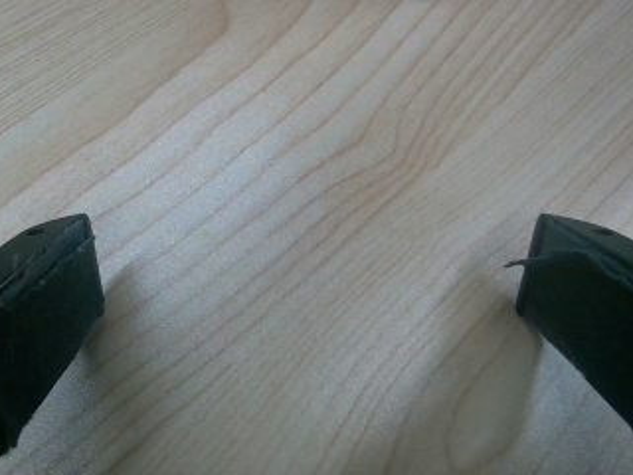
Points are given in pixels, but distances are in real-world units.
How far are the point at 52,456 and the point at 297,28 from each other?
5.06 inches

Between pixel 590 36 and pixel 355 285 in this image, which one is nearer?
pixel 355 285

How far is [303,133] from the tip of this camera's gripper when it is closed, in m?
0.031

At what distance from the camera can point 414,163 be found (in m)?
0.116

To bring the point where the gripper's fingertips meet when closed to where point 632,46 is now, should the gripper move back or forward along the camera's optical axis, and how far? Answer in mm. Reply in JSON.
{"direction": "forward", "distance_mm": 28}

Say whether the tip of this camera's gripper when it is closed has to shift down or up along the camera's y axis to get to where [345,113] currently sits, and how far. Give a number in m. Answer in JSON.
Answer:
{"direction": "up", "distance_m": 0.036}

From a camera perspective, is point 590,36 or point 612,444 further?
point 590,36

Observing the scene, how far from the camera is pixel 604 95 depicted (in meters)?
0.131

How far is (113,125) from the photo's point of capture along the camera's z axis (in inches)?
4.43

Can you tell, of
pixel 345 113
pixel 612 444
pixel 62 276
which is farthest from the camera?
pixel 345 113

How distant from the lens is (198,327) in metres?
0.094

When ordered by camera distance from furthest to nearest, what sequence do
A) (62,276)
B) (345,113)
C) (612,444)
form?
1. (345,113)
2. (612,444)
3. (62,276)

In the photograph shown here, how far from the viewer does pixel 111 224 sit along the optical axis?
0.102 metres

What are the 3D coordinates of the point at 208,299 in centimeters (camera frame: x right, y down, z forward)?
(-2.5, 1.4, 9.7)

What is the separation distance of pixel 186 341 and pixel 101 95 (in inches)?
2.93

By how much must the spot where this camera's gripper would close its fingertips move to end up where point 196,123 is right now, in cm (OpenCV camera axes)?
(-3.2, -3.3, 0.3)

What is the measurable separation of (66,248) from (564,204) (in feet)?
0.382

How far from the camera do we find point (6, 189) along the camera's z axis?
103mm

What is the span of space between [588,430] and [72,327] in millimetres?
105

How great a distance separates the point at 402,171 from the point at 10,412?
9.7 centimetres

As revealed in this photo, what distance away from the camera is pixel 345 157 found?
115mm

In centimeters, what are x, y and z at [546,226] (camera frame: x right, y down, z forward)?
(4.3, -0.2, 8.5)

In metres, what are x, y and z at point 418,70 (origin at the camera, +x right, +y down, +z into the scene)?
(0.030, -0.049, 0.129)

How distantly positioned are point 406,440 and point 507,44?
4.63 inches

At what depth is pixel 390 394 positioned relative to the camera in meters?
0.093

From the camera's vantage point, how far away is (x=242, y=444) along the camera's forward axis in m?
0.087
